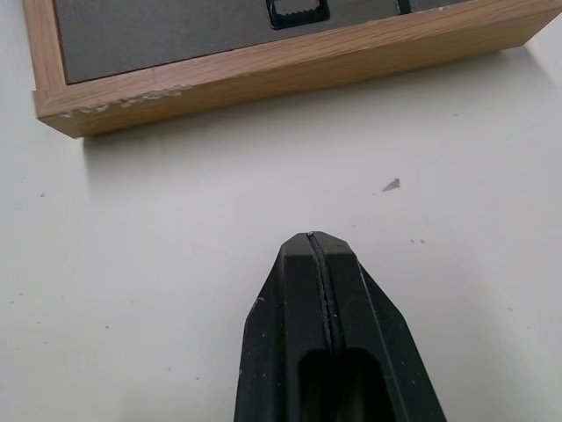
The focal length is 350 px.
**How far is the spot at <553, 389> from me, looking through this camera? In centimeters, please. Just the number.**
9.5

**How far is the spot at <342, 25> from me, looking through this camera? In centimeters, please. Just the number.**
10.6

**How far is the spot at <176, 41> from me, looking through this camera? In centimeters, please. Just the number.**
10.6

**How far is the spot at <234, 232> from me, looking through this camera? In centimeters, please. Just the number.**
10.7

